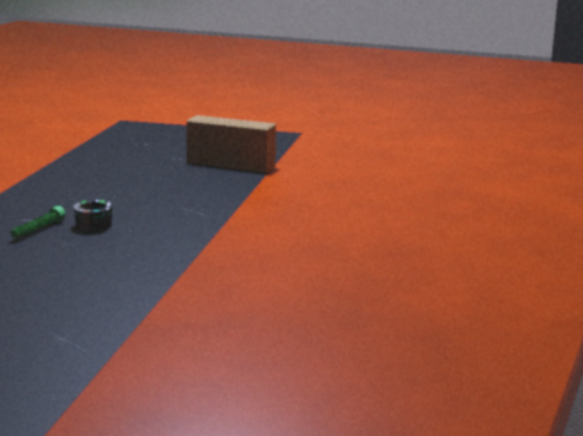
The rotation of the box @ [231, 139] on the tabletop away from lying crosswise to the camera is 20°.
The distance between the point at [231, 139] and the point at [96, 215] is 20.1 cm.
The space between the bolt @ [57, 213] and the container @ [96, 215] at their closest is 1.0 cm.
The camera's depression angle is 19°.
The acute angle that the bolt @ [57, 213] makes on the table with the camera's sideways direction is 64°.
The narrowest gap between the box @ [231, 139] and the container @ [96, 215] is 17.3 cm.
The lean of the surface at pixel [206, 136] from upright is 0°.
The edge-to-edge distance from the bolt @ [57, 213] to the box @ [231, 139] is 18.9 cm.
